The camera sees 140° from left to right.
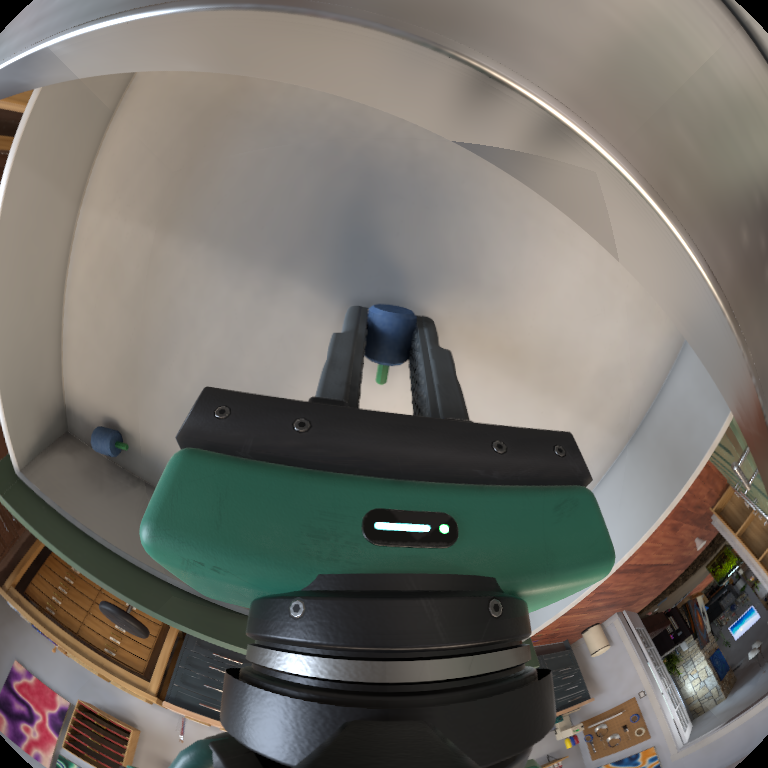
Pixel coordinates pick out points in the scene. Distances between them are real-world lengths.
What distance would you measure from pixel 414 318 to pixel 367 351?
2.8 centimetres

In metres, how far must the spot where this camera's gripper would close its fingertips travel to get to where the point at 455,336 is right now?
0.048

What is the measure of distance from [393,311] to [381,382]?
0.127 feet

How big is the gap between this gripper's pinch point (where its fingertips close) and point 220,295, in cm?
10.7

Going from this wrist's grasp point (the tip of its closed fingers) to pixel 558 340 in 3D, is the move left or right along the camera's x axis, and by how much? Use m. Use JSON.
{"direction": "right", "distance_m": 0.116}

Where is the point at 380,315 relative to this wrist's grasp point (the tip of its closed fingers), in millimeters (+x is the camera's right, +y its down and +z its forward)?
(-4, -1, -22)

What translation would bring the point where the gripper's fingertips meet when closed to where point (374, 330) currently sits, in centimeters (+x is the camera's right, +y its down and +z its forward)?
(-0.7, 0.5, -1.8)

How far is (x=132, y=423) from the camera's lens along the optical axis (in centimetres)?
20.2

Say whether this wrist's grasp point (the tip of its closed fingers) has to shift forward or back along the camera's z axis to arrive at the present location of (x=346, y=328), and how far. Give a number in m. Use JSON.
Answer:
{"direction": "back", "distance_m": 0.026}

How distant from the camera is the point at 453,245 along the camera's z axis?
0.165 metres

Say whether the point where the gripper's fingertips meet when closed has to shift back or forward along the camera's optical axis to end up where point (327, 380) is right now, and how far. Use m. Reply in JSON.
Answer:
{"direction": "back", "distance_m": 0.057}

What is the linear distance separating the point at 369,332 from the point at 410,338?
2.0cm

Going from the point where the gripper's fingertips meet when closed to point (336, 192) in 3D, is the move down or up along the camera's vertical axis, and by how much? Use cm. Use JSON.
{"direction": "up", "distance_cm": 7.7}

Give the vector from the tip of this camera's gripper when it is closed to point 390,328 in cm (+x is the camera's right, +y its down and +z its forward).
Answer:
(0.0, 0.4, -2.1)

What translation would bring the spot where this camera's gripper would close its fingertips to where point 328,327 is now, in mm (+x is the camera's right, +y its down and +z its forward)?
(-35, -4, 19)

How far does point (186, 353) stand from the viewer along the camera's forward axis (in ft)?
0.600

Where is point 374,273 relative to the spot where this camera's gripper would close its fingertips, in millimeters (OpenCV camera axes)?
(-8, -33, 8)

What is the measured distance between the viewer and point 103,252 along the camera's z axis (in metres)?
0.149

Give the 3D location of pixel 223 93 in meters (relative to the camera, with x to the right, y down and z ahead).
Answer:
(-0.101, -0.183, 0.117)

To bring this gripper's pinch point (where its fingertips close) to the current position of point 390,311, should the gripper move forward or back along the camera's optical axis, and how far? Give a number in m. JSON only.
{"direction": "back", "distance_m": 0.021}
